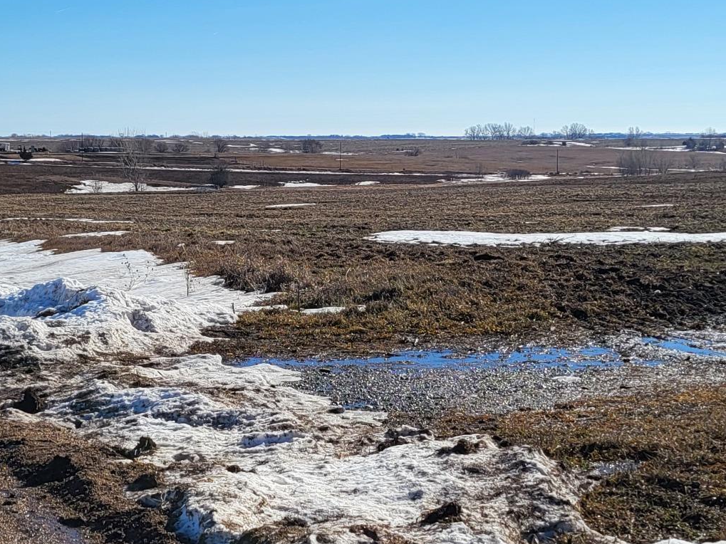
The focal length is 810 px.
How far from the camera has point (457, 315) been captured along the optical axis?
17.4 metres

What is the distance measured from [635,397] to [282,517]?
21.2 ft

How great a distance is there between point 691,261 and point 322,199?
41001 millimetres

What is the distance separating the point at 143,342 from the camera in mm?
14529

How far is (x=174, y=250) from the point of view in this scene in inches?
956

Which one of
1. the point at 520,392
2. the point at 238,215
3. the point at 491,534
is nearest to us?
the point at 491,534

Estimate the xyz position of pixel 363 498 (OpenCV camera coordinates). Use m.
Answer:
(-0.01, 2.15, 7.83)

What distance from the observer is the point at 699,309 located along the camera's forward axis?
1840cm

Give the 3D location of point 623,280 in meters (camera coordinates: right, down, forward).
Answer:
(6.46, 0.20, 20.42)

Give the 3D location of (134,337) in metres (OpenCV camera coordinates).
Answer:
(-4.13, 1.18, 14.54)

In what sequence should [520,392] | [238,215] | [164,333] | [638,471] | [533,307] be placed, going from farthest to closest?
1. [238,215]
2. [533,307]
3. [164,333]
4. [520,392]
5. [638,471]

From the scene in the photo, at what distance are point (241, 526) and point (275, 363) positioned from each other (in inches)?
273

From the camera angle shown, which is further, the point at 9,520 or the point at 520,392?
the point at 520,392

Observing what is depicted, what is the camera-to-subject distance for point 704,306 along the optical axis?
18.6 metres

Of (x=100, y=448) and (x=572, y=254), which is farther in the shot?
(x=572, y=254)

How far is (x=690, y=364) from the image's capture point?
46.6 ft

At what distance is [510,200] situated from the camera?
186 feet

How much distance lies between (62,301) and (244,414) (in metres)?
7.64

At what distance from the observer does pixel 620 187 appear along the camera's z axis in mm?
70327

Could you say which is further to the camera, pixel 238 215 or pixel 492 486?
pixel 238 215

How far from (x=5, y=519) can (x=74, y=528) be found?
0.70m

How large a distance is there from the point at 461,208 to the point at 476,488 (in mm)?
41606

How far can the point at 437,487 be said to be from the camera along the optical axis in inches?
314
